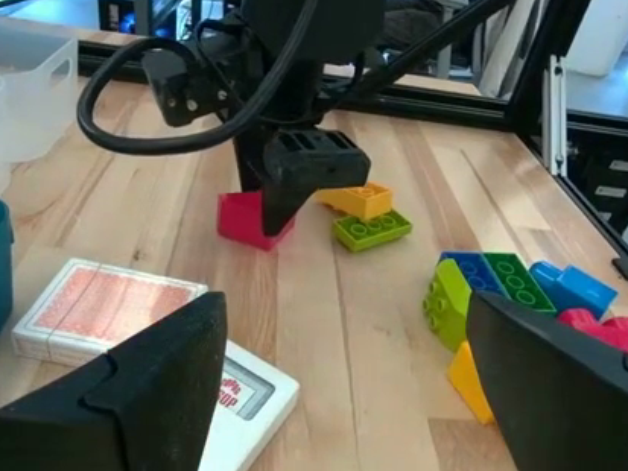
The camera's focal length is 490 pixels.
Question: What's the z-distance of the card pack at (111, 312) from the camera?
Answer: 28 centimeters

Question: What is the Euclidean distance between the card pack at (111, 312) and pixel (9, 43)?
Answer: 39 centimeters

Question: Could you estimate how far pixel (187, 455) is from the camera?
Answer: 8 centimeters

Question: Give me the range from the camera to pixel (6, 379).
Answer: 26 centimeters

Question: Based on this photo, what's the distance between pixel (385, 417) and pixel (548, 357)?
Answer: 22 centimeters

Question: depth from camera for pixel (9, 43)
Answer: 50 centimeters

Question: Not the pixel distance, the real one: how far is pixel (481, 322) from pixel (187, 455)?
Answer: 6 centimeters

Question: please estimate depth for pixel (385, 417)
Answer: 28 centimeters

